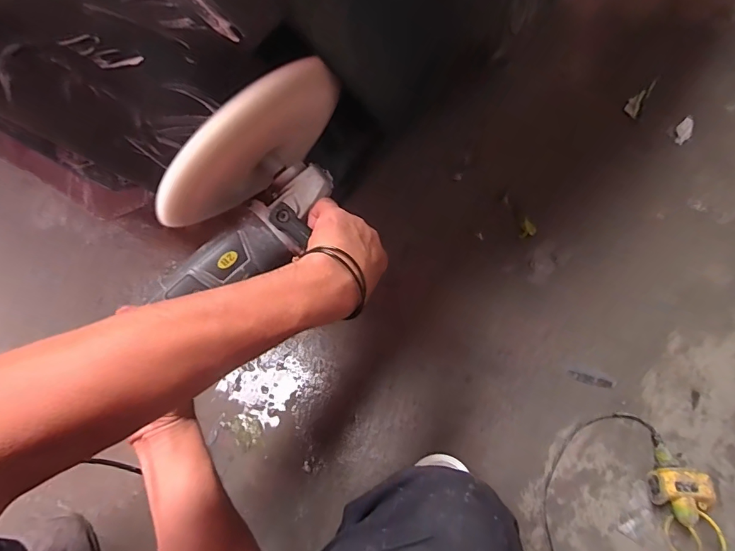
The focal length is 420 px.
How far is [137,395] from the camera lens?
0.870 ft

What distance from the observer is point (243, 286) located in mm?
330

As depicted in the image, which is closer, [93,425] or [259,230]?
[93,425]

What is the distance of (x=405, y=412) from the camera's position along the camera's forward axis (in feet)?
2.433

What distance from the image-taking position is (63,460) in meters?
0.257

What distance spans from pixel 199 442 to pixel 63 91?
375 mm

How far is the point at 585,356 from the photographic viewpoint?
2.416 feet

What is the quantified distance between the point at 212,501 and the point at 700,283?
35.03 inches

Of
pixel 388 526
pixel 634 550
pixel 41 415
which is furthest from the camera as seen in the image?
pixel 634 550

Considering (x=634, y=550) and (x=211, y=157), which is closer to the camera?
(x=211, y=157)

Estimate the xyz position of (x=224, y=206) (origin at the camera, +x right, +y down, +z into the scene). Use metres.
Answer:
(-0.161, -0.078, 0.506)

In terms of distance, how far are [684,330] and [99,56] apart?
0.941m

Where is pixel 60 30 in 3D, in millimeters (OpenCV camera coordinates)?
(-260, -210, 401)

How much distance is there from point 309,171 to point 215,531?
14.76 inches

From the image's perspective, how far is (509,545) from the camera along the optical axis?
0.359 meters

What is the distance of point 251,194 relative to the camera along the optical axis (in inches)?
20.81

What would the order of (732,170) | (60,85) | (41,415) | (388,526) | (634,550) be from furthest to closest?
(732,170)
(634,550)
(60,85)
(388,526)
(41,415)

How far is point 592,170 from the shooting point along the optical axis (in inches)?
33.58

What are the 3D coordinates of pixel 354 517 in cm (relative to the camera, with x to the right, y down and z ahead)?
(-1.2, 25.5, 43.6)

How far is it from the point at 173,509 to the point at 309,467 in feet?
1.135

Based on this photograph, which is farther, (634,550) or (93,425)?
(634,550)

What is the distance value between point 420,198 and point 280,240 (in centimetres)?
47.7

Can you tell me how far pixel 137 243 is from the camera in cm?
94.6
